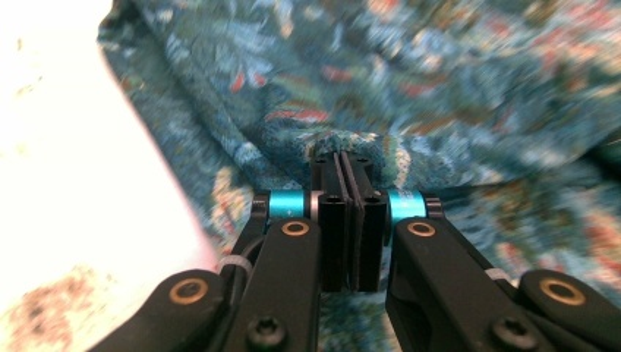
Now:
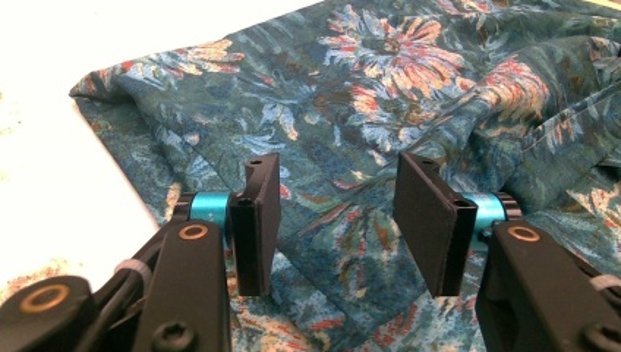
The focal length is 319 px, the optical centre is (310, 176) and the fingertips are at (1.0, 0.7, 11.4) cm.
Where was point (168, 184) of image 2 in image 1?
[215, 169]
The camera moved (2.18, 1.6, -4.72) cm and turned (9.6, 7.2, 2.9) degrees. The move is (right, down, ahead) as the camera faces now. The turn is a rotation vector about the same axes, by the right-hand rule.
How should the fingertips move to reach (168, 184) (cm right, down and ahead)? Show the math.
Same point in image 1: (215, 169)
Lens distortion: small
Corrected for the turn = (215, 169) rotated by (-9.6, -7.2, -2.9) degrees = (169, 230)
Shift in y = 230 - 184 = 46 px
Pixels from centre = 230 - 176 = 54 px
Depth = (focal length * move down - pixels from centre * move ahead) / shift = (319 * 1.6 - 54 * (-4.72)) / 46 = (510.4 - (-254.88)) / 46 = 765.28 / 46 = 16.6 cm
Right of the camera = (x - centre x) * depth / focal length = (168 - 310) * 16.6 / 319 = -7.4 cm
Down from the camera = (y - centre y) * depth / focal length = (184 - 176) * 16.6 / 319 = 0.4 cm
Offset = (right, down, depth) - fingertips = (-7.4, 0.4, 16.6) - (1.0, 0.7, 11.4) = (-8.4, -0.3, 5.2) cm
Between the fingers? no
